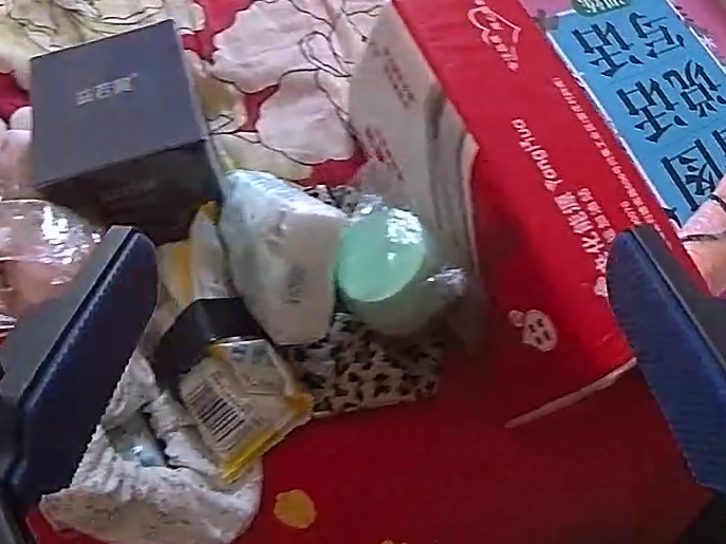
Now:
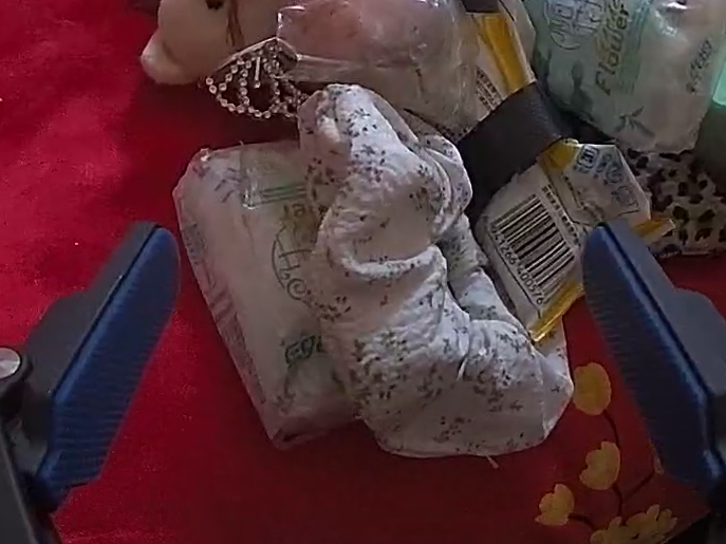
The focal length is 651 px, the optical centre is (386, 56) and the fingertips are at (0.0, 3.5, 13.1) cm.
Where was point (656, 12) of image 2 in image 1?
[263, 243]
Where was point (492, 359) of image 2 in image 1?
[150, 492]
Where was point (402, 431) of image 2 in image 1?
[111, 532]
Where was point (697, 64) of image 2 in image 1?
[294, 284]
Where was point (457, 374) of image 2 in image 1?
[115, 500]
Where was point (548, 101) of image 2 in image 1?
[229, 303]
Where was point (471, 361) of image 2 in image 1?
[128, 493]
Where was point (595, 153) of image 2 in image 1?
[245, 348]
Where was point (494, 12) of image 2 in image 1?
[185, 240]
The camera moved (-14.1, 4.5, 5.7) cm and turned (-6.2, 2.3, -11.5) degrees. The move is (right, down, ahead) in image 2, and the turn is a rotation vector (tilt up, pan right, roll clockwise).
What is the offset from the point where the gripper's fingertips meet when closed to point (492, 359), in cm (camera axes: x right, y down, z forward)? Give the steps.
In image 1: (150, 492)
Lens distortion: too large to triangulate
Depth by eye ≈ 13.4 cm
Right of the camera ≈ 2.4 cm
Down from the camera ≈ 6.8 cm
From the fingertips = (right, down, depth) − fingertips = (2.4, 6.8, 13.4) − (0.0, 3.5, 13.1) = (2.4, 3.3, 0.3) cm
Between the fingers? no
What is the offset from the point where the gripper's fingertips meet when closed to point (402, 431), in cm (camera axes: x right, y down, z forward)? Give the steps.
In image 1: (111, 532)
Lens distortion: too large to triangulate
Depth by eye ≈ 12.4 cm
Right of the camera ≈ 0.3 cm
Down from the camera ≈ 8.1 cm
From the fingertips = (right, down, depth) − fingertips = (0.3, 8.1, 12.4) − (0.0, 3.5, 13.1) = (0.3, 4.6, -0.7) cm
Between the fingers? no
